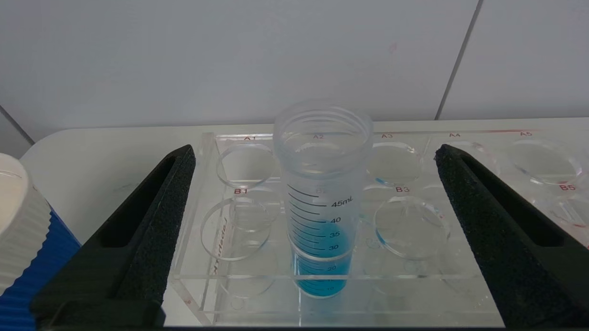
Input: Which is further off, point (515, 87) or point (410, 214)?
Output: Point (515, 87)
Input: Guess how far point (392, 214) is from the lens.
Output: 21.8 cm
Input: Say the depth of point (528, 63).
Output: 25.8 cm
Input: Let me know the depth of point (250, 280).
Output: 19.3 cm
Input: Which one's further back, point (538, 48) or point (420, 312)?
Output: Point (538, 48)
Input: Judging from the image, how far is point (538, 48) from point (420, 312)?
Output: 23.1 cm
